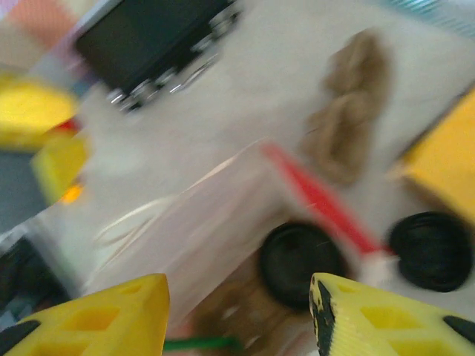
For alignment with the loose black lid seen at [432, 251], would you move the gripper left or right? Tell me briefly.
Hmm, right.
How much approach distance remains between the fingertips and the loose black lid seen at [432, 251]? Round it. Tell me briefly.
The loose black lid seen at [432, 251]: 21 centimetres.
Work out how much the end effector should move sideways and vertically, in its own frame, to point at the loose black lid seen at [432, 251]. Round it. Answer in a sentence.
You'd move 24 centimetres to the right and 16 centimetres down.
